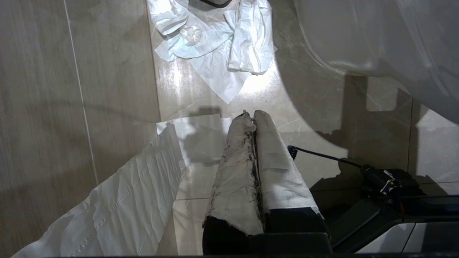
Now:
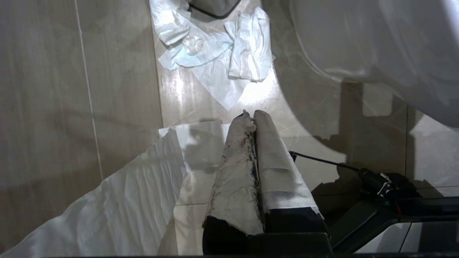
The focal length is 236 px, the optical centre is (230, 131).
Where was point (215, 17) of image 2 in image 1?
[214, 5]
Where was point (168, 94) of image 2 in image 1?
[165, 86]
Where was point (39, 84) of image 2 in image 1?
[23, 80]
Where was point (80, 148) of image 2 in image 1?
[71, 148]
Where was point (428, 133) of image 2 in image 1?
[432, 129]
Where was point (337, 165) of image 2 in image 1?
[339, 160]
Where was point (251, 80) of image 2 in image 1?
[252, 72]
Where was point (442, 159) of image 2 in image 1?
[445, 154]
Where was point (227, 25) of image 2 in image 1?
[227, 14]
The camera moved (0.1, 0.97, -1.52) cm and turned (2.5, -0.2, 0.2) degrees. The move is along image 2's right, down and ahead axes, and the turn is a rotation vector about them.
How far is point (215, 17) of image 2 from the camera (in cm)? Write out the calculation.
In image 1: (214, 5)
Lens distortion: small
With the camera's turn undone = (214, 5) rotated by (-2.5, 0.2, -0.2) degrees = (215, 18)
Disparity in y = 18 − 17 = 1 px, too small to triangulate
Estimated depth ≈ 53.0 cm
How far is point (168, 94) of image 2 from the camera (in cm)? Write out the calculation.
In image 1: (165, 86)
Lens distortion: small
With the camera's turn undone = (165, 86) rotated by (-2.5, 0.2, -0.2) degrees = (166, 97)
Disparity in y = 97 − 94 = 3 px, too small to triangulate
Estimated depth ≈ 56.1 cm
